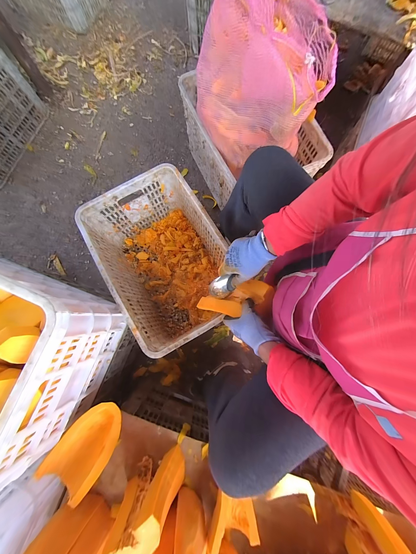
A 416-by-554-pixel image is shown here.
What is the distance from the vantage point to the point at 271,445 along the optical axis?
342 millimetres

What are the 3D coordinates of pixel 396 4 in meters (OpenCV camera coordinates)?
(0.625, -0.905, 0.653)

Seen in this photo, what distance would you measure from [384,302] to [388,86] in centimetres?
84.9

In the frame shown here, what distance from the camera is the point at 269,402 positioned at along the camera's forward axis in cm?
40.9

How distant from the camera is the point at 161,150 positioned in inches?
38.43

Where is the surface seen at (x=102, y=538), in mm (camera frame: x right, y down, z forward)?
(-223, 555, 417)

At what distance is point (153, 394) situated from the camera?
70.1 cm

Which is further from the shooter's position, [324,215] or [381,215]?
[324,215]

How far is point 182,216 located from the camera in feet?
2.893

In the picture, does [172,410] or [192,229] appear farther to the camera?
[192,229]

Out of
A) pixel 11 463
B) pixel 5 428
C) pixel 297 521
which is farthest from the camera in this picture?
pixel 297 521

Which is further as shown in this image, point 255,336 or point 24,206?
point 24,206

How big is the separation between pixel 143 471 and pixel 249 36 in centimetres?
100.0

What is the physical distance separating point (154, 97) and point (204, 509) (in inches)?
63.20

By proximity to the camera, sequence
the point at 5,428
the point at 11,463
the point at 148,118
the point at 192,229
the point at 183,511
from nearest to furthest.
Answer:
the point at 5,428
the point at 11,463
the point at 183,511
the point at 192,229
the point at 148,118

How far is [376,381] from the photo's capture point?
21.0 centimetres

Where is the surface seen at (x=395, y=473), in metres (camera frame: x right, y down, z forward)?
(0.192, 0.200, 0.201)

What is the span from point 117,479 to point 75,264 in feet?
2.554

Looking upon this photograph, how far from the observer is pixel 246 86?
1.601ft

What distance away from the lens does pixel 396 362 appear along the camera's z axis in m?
0.191

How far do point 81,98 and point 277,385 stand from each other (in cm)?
151.3

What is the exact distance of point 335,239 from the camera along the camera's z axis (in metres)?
0.403

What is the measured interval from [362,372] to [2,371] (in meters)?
0.562
